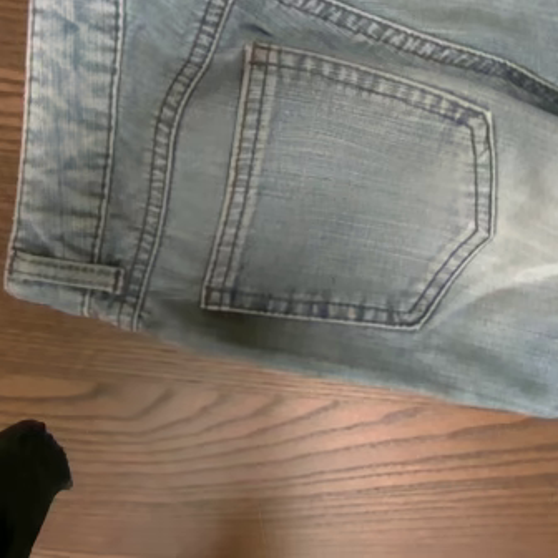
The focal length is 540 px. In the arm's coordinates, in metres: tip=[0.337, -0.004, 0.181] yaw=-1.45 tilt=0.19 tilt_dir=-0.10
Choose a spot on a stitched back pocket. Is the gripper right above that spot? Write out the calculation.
Stitched back pocket: pixel (354, 226)
Going straight down, the gripper lands at: (294, 231)
Gap right in the picture ≈ 0.030 m
Gap up in the picture ≈ 0.002 m
Picture right, in the arm's axes = (cos(yaw), sin(yaw)) = (cos(-1.45), sin(-1.45)) = (0.121, -0.993)
Picture up, in the arm's axes = (-sin(yaw), cos(yaw)) = (0.993, 0.121)
Move = gap right × picture right + gap up × picture up = 0.030 × (0.121, -0.993) + 0.002 × (0.993, 0.121) = (0.006, -0.030) m
Goal = tip + move = (0.337, -0.004) + (0.006, -0.030) = (0.343, -0.034) m
Length of the move = √(0.006² + (-0.030)²) = 0.031 m
Lined up (within 0.02 m)? 0.031 ≥ 0.02, so no
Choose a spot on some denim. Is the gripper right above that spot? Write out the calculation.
Denim: pixel (387, 178)
Going straight down, the gripper lands at: (294, 231)
Gap right in the picture ≈ 0.045 m
Gap up in the picture ≈ 0.027 m
Picture right, in the arm's axes = (cos(yaw), sin(yaw)) = (cos(-1.45), sin(-1.45)) = (0.121, -0.993)
Picture up, in the arm's axes = (-sin(yaw), cos(yaw)) = (0.993, 0.121)
Move = gap right × picture right + gap up × picture up = 0.045 × (0.121, -0.993) + 0.027 × (0.993, 0.121) = (0.032, -0.041) m
Goal = tip + move = (0.337, -0.004) + (0.032, -0.041) = (0.369, -0.045) m
Length of the move = √(0.032² + (-0.041)²) = 0.052 m
Lined up (within 0.02 m)? 0.052 ≥ 0.02, so no
